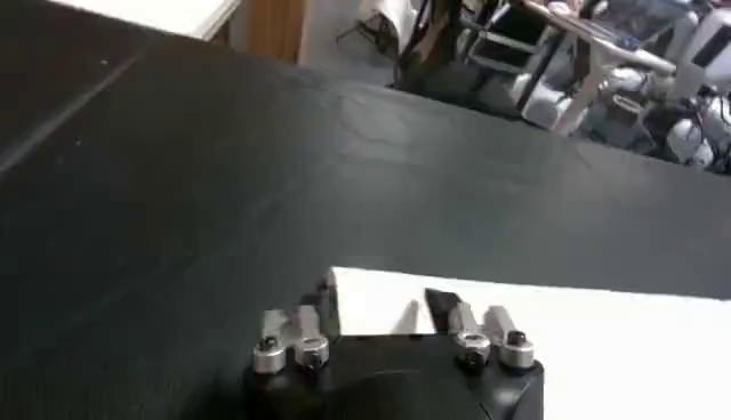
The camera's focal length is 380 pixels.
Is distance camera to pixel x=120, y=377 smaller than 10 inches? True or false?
true
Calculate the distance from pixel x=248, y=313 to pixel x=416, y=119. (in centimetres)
Roughly 31.7 centimetres.
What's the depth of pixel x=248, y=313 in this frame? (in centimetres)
Depth: 22.1 centimetres.
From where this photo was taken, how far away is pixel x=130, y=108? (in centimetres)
Maybe 33.2 centimetres.
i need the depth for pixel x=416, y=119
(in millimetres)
Roughly 454 millimetres.
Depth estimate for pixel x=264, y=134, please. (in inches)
14.0 inches, roughly.
